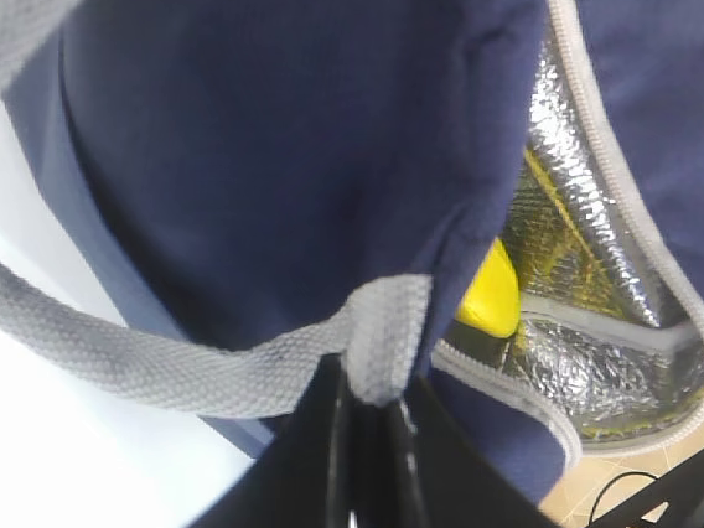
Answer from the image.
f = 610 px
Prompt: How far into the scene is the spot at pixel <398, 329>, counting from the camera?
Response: Looking through the camera, the spot at pixel <398, 329> is about 0.102 m away.

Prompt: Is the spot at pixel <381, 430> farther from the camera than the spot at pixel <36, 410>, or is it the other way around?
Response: In terms of distance to the camera, between the spot at pixel <381, 430> and the spot at pixel <36, 410> the larger belongs to the spot at pixel <36, 410>.

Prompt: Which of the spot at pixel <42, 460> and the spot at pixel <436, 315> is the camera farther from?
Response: In this photo, of the spot at pixel <42, 460> and the spot at pixel <436, 315>, the more distant one is the spot at pixel <42, 460>.

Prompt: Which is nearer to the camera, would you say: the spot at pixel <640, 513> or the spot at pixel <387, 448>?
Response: When the spot at pixel <640, 513> and the spot at pixel <387, 448> are compared by distance to the camera, the closer is the spot at pixel <387, 448>.

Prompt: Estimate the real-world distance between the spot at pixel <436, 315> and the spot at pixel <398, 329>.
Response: The 3D distance between the spot at pixel <436, 315> and the spot at pixel <398, 329> comes to 0.008 m.

